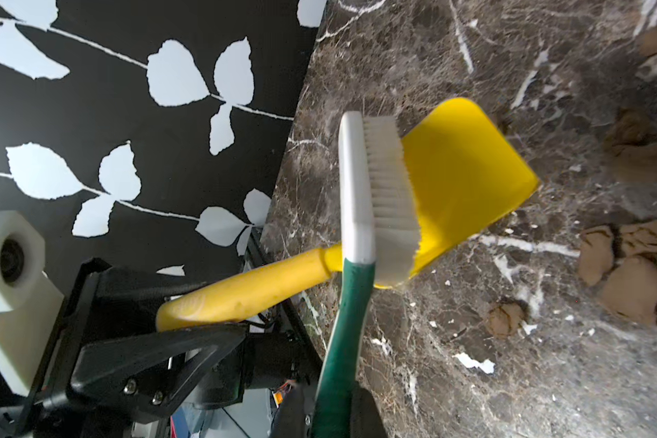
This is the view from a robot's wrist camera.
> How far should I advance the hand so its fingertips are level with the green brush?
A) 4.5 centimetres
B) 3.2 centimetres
A) 4.5 centimetres
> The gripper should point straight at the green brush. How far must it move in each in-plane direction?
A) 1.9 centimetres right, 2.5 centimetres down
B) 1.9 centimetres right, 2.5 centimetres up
B) 1.9 centimetres right, 2.5 centimetres up
